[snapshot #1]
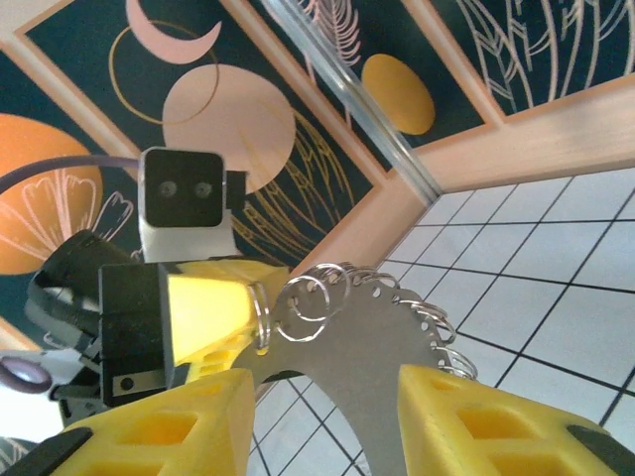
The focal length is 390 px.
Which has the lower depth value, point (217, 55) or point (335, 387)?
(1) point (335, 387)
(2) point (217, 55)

1

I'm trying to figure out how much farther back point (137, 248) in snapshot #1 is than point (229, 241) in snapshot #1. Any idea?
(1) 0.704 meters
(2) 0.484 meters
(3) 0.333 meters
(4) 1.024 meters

2

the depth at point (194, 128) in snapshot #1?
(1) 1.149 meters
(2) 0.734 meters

2

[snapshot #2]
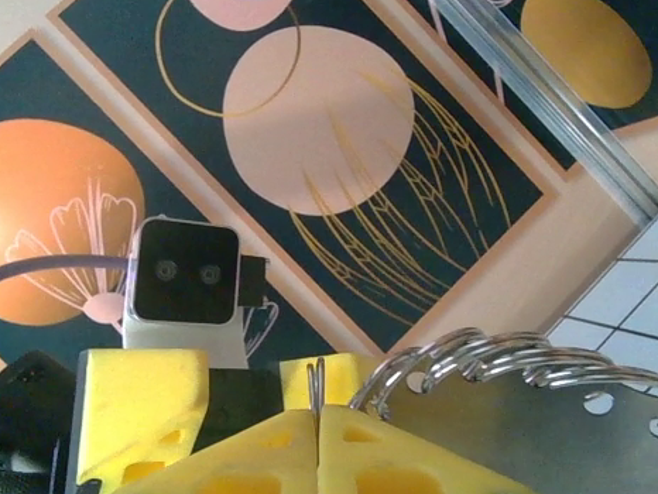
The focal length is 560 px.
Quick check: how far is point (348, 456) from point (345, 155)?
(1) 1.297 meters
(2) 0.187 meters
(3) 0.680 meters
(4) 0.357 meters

3

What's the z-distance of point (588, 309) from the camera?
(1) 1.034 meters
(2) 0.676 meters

2

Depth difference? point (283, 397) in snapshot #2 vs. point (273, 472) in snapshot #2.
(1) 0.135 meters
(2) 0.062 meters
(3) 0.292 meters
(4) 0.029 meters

1

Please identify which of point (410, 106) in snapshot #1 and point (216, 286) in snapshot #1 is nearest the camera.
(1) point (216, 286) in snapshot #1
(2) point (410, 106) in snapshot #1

1

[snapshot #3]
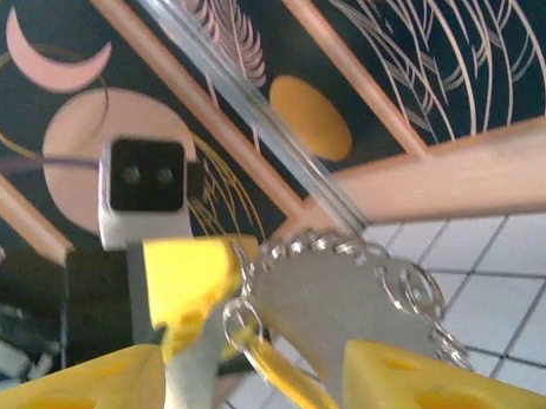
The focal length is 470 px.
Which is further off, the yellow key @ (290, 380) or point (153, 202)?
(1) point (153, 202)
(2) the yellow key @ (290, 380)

1

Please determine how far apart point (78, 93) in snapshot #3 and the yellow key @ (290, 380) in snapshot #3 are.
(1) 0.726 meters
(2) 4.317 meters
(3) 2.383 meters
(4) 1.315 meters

1

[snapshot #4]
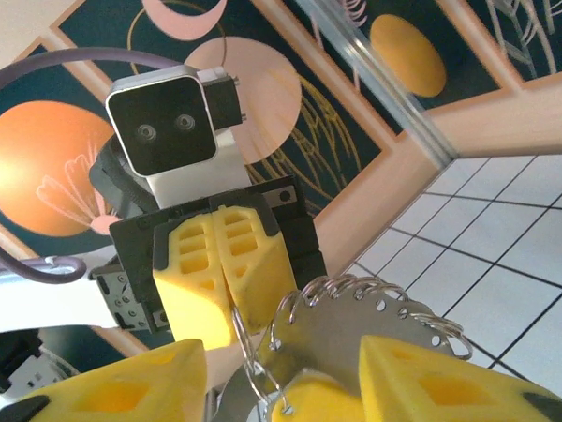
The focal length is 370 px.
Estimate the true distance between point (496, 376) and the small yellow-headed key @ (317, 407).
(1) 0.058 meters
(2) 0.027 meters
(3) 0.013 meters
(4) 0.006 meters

1

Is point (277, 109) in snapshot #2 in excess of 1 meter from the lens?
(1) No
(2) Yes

1

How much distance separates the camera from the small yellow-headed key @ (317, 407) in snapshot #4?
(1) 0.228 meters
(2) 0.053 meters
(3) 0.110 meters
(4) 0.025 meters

3

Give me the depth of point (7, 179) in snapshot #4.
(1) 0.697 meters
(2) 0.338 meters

1

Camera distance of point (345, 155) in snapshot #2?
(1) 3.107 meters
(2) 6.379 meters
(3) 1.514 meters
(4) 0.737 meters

4

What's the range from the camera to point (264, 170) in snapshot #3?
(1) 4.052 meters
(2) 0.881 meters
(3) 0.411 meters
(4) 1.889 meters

2

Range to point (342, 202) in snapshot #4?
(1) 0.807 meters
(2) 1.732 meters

1

